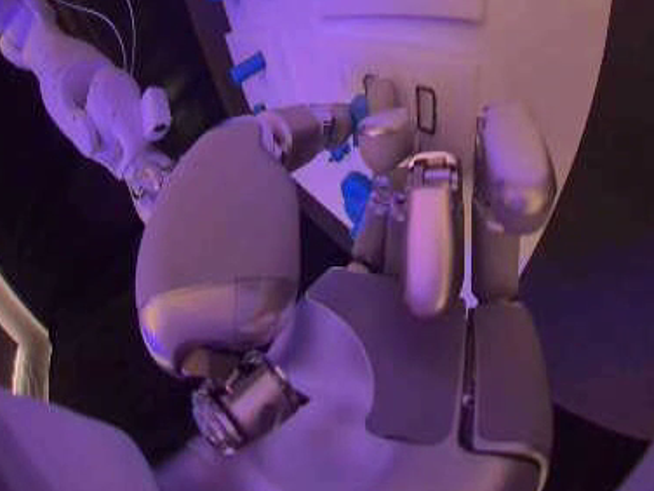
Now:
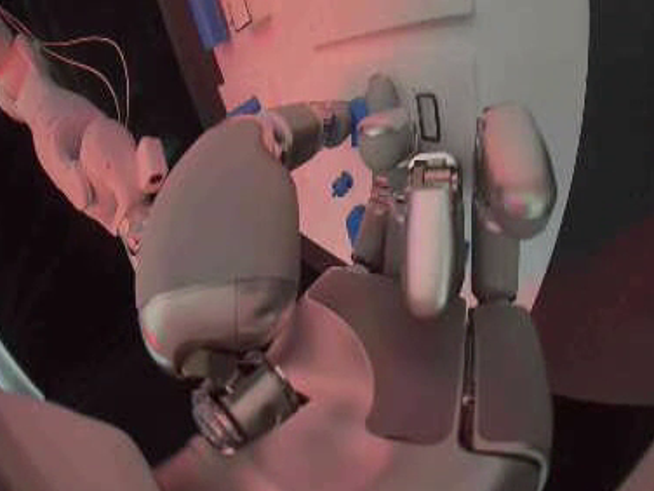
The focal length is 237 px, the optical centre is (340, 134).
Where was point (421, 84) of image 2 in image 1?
[423, 79]
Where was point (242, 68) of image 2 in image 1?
[249, 22]
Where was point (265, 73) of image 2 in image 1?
[271, 30]
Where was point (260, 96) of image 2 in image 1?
[266, 53]
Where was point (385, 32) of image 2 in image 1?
[392, 16]
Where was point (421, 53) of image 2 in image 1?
[427, 46]
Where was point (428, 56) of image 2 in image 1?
[433, 51]
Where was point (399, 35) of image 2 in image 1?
[406, 23]
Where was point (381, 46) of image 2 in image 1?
[387, 29]
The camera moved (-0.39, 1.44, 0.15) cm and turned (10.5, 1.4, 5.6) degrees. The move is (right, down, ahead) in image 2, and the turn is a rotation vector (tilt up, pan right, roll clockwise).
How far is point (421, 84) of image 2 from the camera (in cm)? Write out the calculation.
Match in image 1: (423, 79)
Lens distortion: too large to triangulate
Depth by eye ≈ 11.5 cm
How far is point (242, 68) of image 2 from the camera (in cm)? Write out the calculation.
Match in image 1: (249, 22)
Lens distortion: too large to triangulate
Depth by eye ≈ 24.8 cm
